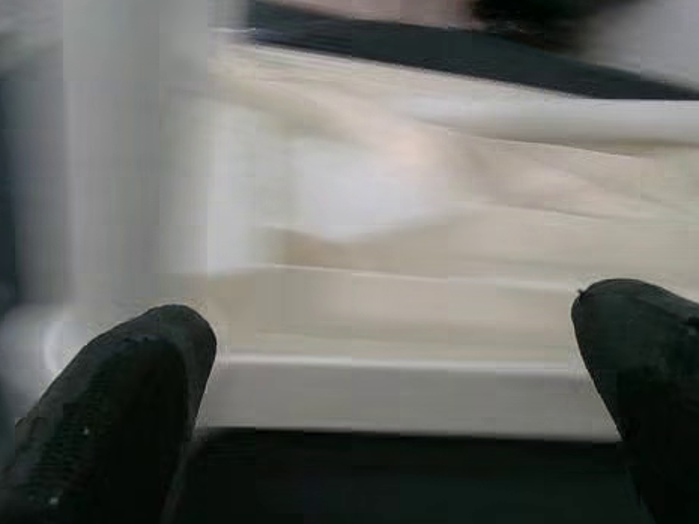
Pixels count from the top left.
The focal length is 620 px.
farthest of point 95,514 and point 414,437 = point 414,437
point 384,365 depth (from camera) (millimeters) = 206
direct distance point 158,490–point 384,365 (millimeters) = 133
